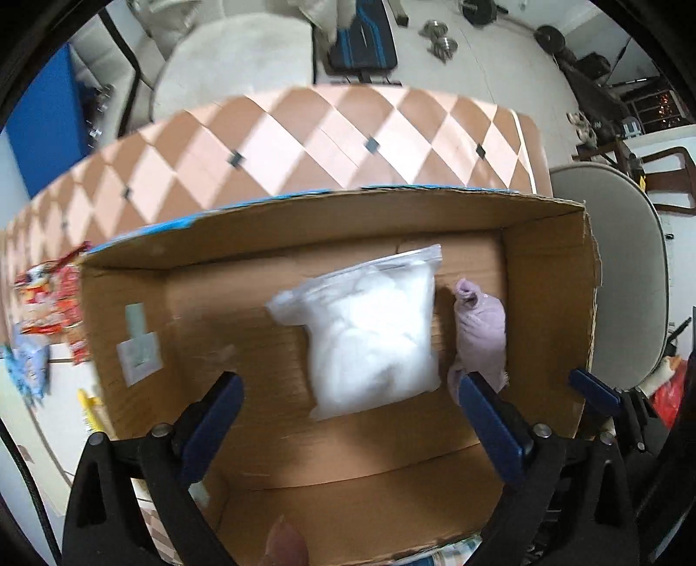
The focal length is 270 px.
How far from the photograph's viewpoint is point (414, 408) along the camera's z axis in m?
0.254

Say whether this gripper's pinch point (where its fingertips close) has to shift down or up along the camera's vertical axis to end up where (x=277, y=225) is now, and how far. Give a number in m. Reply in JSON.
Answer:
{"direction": "up", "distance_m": 0.074}

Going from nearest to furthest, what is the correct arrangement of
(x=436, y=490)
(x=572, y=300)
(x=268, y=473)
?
(x=572, y=300) < (x=436, y=490) < (x=268, y=473)

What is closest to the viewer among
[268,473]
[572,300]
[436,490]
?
[572,300]

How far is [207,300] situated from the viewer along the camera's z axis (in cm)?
21.1

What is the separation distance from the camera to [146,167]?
0.190m

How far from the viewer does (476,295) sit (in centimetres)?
20.3

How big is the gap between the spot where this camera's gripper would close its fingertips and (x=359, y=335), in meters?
0.057

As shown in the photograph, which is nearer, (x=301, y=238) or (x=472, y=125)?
(x=301, y=238)

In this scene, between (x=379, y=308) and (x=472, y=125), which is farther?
(x=472, y=125)

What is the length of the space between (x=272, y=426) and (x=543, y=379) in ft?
0.894

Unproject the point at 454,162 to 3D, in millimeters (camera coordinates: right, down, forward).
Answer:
(110, -137, 239)

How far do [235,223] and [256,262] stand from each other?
93 mm

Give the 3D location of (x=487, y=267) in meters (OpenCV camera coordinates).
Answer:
(0.142, -0.028, 0.248)

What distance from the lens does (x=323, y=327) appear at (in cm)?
19.2

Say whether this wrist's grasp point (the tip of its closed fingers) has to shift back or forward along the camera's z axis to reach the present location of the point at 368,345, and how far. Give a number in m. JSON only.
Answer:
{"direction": "forward", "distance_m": 0.057}

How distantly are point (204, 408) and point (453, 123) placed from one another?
1.049 feet

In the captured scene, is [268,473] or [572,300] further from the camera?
[268,473]

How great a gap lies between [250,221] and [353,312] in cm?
9.3

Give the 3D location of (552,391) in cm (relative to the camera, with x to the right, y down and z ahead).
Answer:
(19.8, 9.3, 19.3)

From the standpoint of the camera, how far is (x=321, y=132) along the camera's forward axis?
8.47 inches

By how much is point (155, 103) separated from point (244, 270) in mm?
628

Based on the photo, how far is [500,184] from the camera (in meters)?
0.250

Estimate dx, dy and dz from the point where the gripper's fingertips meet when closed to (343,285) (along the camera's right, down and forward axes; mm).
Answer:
(-3, -41, 58)

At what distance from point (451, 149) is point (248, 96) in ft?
0.706

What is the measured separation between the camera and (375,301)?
7.30 inches

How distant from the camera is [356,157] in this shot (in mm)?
224
